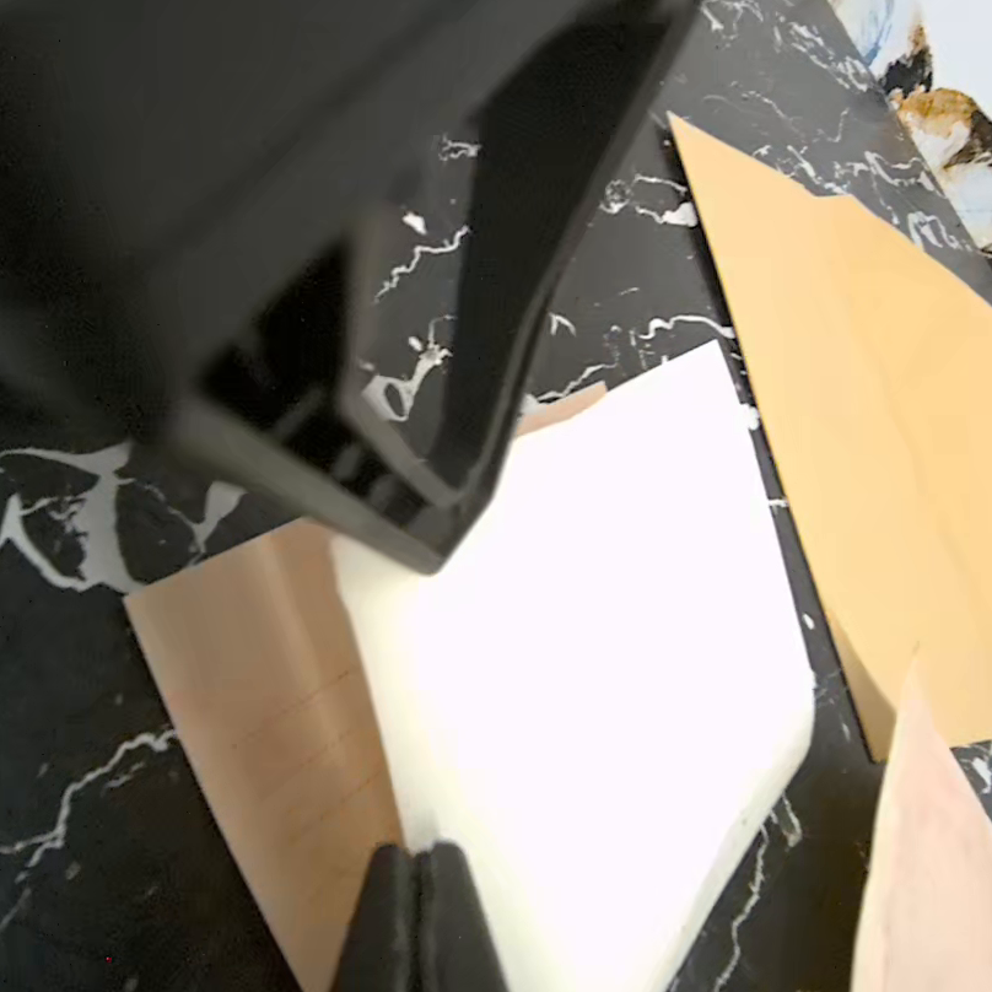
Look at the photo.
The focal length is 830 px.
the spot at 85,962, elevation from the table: 0 mm
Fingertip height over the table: 41 mm
